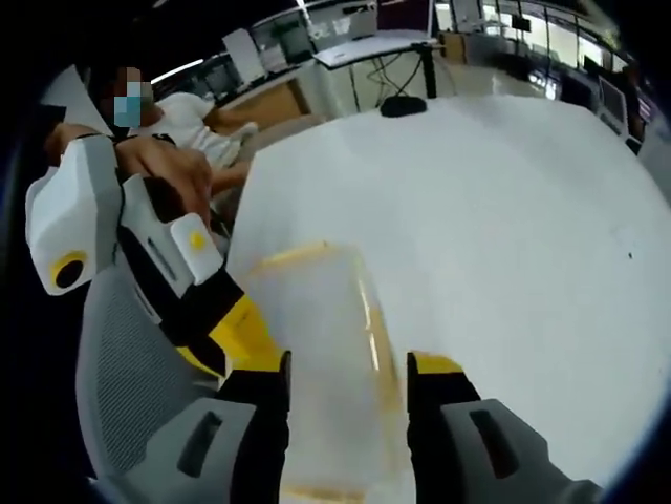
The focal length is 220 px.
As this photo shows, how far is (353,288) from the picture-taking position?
0.215 metres

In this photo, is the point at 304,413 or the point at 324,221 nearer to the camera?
the point at 304,413

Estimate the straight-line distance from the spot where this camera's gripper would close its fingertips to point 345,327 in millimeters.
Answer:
71

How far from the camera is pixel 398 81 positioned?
67.1cm

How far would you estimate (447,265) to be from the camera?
7.79 inches

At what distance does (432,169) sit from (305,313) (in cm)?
24.1

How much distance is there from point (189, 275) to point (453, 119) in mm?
461

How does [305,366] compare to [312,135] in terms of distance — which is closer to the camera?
[305,366]

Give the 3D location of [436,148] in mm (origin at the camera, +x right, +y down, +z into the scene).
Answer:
(141, -164, 292)

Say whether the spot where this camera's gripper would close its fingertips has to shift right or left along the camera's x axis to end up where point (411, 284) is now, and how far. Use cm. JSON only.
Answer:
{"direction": "right", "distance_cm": 5.1}

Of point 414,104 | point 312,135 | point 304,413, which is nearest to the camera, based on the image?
point 304,413

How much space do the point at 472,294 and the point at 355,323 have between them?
11.1cm

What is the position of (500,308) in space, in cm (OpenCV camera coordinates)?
(14.1, 4.7, 16.1)

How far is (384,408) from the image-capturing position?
14.9 centimetres

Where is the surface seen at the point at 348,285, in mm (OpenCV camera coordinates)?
(4, 29, 218)

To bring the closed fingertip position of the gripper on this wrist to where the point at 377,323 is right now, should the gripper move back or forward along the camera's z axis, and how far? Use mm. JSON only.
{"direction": "forward", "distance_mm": 62}

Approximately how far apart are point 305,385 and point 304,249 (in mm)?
146

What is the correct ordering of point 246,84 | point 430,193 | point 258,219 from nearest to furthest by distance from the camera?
point 430,193 < point 258,219 < point 246,84

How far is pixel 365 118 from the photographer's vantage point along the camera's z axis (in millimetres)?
403

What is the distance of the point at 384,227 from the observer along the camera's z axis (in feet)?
0.792

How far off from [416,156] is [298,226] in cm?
19.7

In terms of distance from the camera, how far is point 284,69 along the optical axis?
137.1 centimetres

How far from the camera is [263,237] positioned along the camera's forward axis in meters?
0.290

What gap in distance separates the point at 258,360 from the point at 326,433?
124 mm

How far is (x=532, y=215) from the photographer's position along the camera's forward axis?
0.192 meters

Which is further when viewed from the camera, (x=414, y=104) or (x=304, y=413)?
(x=414, y=104)

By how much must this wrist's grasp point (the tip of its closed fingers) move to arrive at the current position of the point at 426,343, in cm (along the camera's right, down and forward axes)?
(5.7, 1.9, 4.0)
